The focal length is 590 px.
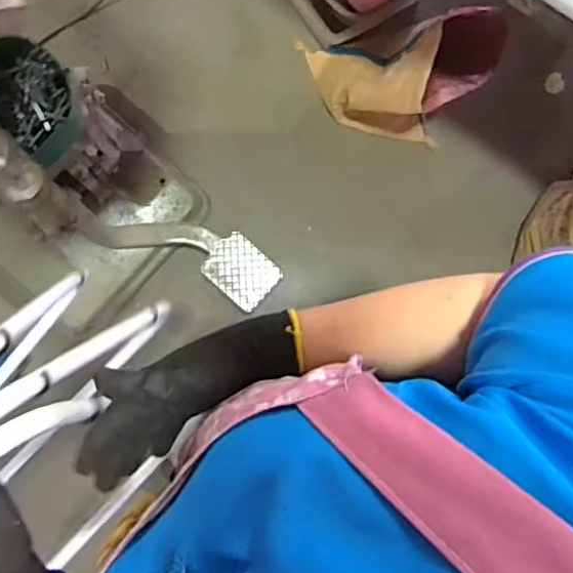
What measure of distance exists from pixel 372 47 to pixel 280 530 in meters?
1.502

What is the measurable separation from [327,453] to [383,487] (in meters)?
0.029

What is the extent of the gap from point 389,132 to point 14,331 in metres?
1.290

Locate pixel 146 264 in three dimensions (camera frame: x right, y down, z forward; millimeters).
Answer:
(-339, -53, 1403)

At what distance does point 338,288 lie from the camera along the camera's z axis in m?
1.507

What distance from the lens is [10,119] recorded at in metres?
0.642

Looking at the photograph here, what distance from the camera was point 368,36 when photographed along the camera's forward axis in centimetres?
152.1

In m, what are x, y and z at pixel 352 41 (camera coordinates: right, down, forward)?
(0.171, -0.643, 1.523)

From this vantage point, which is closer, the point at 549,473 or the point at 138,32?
the point at 549,473

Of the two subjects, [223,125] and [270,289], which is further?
[223,125]

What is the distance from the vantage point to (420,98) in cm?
122.7

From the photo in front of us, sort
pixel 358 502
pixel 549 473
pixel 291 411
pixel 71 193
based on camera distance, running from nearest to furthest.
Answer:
pixel 549 473
pixel 358 502
pixel 291 411
pixel 71 193

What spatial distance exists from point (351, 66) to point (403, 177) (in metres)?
0.321

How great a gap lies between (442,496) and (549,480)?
36 mm

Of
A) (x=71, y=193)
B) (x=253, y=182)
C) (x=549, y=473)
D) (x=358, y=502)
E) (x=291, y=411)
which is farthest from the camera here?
(x=253, y=182)

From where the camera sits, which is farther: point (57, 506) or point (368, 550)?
point (57, 506)

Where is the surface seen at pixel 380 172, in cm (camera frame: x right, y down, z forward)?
(24.0, -29.5, 152.7)

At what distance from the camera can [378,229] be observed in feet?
4.970

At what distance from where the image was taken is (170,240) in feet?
4.210

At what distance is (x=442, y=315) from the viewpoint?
41.4 centimetres

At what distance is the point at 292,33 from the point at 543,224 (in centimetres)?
82.0

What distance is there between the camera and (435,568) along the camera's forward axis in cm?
21.0

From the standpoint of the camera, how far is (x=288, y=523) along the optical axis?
0.240m
